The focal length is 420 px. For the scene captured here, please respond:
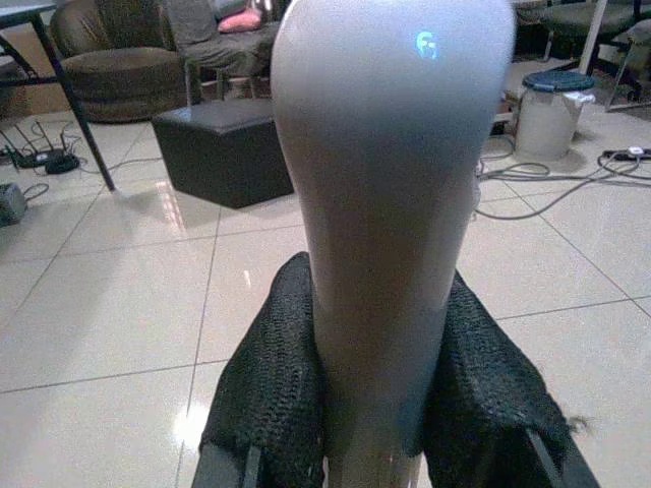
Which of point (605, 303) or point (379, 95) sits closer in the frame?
point (379, 95)

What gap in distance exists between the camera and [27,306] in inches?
42.60

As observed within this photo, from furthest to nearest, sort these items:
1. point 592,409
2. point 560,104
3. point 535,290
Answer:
point 560,104
point 535,290
point 592,409

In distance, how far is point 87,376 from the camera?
2.917 feet

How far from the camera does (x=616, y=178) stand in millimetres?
1361

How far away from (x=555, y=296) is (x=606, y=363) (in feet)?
0.622

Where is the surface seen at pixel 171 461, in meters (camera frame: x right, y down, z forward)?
(-0.277, 0.378, 0.732)

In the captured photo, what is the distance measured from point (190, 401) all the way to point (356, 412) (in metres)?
0.856

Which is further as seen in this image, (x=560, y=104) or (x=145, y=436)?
(x=560, y=104)

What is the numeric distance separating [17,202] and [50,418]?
987mm

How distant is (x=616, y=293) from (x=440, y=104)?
1125 mm

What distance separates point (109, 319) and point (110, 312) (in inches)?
1.01

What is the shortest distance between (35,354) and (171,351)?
32.5 centimetres

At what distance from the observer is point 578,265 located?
3.443ft

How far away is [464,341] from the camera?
0.203 feet

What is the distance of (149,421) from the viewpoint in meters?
0.797

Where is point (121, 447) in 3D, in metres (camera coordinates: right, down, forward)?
(-0.378, 0.368, 0.759)

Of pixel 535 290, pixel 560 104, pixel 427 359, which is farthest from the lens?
pixel 560 104

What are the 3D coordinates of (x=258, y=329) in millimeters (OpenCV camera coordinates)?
(-11, 13, 64)

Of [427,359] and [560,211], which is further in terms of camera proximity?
[560,211]

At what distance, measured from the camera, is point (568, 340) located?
873 millimetres

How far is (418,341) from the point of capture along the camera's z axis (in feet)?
0.192

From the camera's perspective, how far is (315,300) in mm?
62
